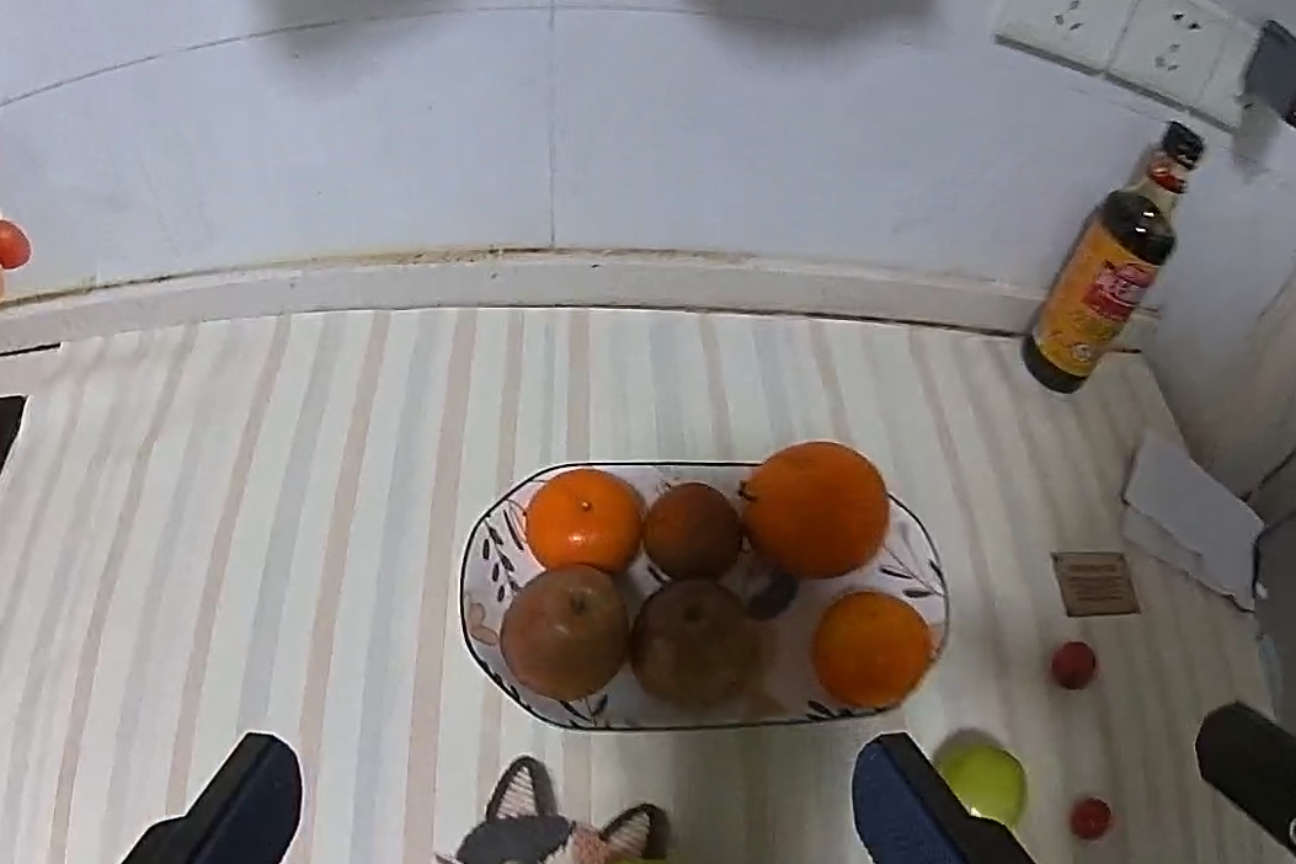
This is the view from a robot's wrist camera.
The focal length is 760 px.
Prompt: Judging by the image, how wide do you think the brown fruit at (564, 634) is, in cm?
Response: approximately 6.2 centimeters

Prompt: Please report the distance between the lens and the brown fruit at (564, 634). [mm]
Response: approximately 346 millimeters

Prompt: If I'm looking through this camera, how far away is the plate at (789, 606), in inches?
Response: approximately 16.4 inches

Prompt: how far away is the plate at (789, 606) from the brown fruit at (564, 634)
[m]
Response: approximately 0.146 meters

